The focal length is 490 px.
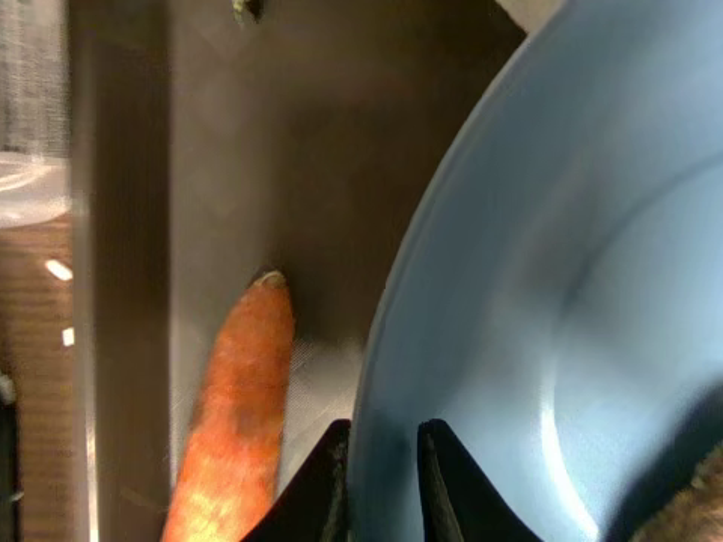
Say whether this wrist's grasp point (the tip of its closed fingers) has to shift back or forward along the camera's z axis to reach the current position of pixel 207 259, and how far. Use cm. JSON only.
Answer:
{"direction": "forward", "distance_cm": 2.1}

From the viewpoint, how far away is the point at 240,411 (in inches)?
4.04

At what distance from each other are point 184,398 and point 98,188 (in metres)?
0.053

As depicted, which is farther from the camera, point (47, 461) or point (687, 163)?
point (47, 461)

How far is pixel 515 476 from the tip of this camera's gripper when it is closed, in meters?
0.036

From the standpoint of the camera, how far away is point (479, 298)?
9.8 cm

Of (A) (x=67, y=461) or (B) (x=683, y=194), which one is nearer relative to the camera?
(B) (x=683, y=194)

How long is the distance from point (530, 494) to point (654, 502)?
0.098ft

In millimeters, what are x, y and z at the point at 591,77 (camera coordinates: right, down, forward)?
(41, -35, 85)

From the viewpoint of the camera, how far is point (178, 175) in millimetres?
114

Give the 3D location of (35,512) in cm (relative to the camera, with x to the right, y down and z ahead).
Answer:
(-8.5, 6.3, 13.2)

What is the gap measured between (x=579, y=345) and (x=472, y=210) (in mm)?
44

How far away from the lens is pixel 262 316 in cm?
10.5

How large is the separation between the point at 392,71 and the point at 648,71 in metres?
0.051

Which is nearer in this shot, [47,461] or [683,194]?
[683,194]

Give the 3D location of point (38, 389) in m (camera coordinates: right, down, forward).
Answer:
(-0.081, 0.030, 0.126)

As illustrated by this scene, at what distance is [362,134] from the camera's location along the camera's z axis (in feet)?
0.359

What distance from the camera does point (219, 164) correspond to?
4.43 inches

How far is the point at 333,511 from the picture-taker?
6.6 centimetres

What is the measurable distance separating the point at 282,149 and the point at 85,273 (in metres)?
0.056

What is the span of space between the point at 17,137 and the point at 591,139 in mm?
105

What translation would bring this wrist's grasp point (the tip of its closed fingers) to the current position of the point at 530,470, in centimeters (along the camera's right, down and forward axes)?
(3.5, 1.2, 1.5)

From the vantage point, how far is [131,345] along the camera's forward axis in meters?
0.120

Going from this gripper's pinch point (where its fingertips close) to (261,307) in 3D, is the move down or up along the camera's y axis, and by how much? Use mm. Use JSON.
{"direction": "up", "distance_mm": 26}

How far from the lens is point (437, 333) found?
9.5 centimetres
